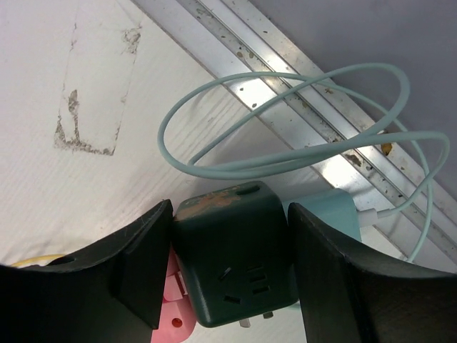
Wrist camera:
Prompt: Ignore everything else; how wide is the dark green cube adapter?
Response: Roughly 5.5 centimeters.

